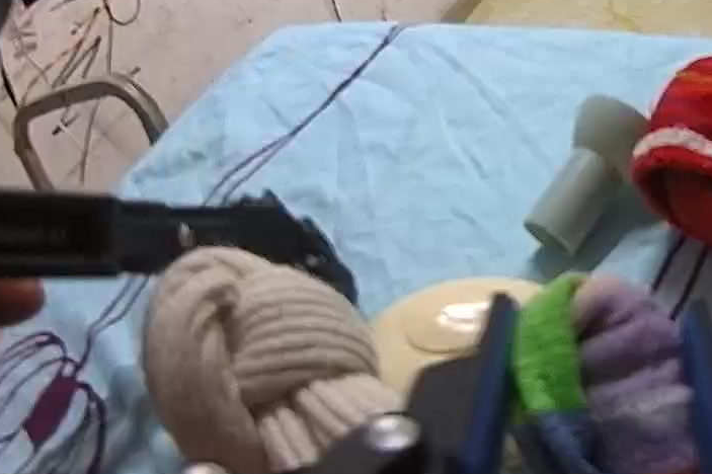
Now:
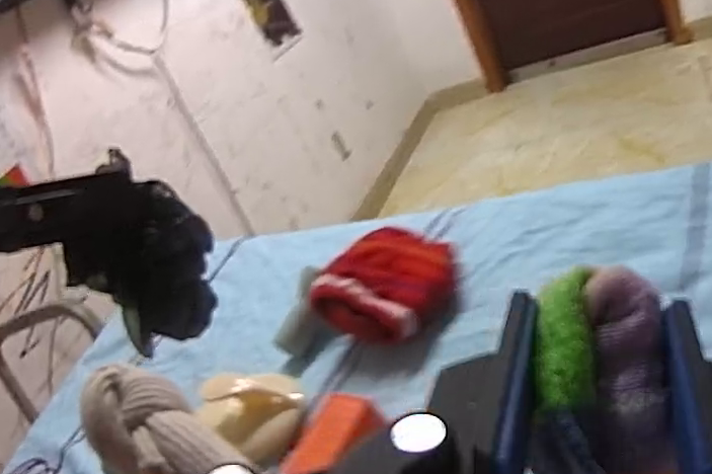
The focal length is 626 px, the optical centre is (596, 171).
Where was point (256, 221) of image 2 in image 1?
[344, 2]
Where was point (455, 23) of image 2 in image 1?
out of view
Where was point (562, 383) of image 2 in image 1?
moved
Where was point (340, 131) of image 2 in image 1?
out of view
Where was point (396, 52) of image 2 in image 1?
out of view
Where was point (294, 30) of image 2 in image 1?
out of view
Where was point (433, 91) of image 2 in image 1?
out of view
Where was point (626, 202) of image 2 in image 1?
out of view
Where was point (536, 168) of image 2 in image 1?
out of view
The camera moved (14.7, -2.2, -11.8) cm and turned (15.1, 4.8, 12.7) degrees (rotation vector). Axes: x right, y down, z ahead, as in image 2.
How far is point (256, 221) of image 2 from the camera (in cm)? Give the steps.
Same point in image 1: (344, 2)
Lens distortion: too large to triangulate
Depth by eye ≈ 148.6 cm
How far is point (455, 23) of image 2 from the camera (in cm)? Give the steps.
Same point in image 1: out of view, so can't triangulate
Depth by eye ≈ 260.9 cm
